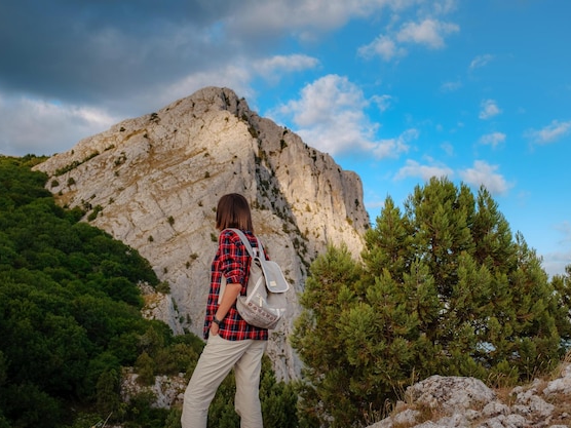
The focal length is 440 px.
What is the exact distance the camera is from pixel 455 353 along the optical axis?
29.5ft

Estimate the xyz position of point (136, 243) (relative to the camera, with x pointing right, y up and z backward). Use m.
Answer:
(-12.79, -2.54, -36.98)

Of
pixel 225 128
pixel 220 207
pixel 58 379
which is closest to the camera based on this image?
pixel 220 207

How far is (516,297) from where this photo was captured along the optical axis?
9.87 meters

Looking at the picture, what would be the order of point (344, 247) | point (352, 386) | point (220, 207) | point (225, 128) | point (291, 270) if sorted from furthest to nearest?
point (225, 128) > point (291, 270) > point (344, 247) > point (352, 386) > point (220, 207)

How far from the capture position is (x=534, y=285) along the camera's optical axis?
32.9 feet

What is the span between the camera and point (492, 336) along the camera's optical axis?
30.3ft

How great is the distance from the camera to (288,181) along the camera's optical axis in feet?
178

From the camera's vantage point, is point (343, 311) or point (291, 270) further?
point (291, 270)

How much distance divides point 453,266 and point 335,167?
55.2 m

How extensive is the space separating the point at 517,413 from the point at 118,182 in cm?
4152

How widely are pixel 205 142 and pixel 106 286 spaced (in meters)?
23.0

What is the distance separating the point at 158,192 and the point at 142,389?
25535 mm

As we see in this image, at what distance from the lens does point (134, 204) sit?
39.6m

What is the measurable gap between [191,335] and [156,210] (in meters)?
13.8

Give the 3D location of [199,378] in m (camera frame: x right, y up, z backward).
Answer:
(-0.95, -1.81, -4.79)

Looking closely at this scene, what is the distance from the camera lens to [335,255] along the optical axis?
440 inches

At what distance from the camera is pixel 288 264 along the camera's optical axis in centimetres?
3936

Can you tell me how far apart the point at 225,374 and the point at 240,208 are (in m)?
1.88

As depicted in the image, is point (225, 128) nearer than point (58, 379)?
No

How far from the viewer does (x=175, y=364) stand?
20.2 m

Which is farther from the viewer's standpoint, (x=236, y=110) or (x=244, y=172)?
(x=236, y=110)

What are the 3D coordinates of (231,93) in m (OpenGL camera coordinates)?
(-7.01, 15.60, -56.34)
